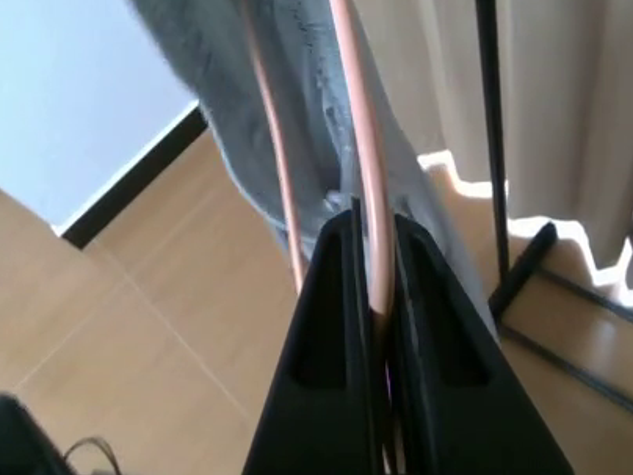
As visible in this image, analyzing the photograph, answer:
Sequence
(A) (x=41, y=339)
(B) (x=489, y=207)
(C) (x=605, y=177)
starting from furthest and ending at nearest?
(A) (x=41, y=339)
(B) (x=489, y=207)
(C) (x=605, y=177)

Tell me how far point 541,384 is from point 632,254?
0.317 metres

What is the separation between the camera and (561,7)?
2.135 feet

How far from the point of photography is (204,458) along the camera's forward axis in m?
1.187

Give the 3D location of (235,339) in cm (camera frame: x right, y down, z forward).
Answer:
(-21.0, 26.7, 133.1)

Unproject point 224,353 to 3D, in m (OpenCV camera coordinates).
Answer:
(-0.237, 0.301, 1.321)

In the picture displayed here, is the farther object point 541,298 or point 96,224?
point 96,224

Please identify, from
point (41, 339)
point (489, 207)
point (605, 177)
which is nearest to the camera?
point (605, 177)

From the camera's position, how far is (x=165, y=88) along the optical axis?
172.8cm

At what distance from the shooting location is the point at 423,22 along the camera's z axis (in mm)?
851

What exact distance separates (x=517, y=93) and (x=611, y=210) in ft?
0.999

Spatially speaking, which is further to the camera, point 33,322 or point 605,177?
point 33,322

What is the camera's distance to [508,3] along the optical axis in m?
0.747

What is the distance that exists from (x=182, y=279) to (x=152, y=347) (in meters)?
0.209

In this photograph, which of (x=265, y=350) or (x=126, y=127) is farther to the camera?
(x=126, y=127)

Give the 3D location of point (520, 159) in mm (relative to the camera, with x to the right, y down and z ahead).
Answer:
(406, -155, 996)

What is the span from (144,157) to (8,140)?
1.362 ft

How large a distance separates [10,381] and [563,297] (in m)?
1.569

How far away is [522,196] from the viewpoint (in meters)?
1.086

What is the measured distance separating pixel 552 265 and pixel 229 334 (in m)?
0.812

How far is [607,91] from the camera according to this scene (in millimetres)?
722

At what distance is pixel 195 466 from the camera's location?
1.186 meters

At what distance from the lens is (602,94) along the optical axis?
0.728m
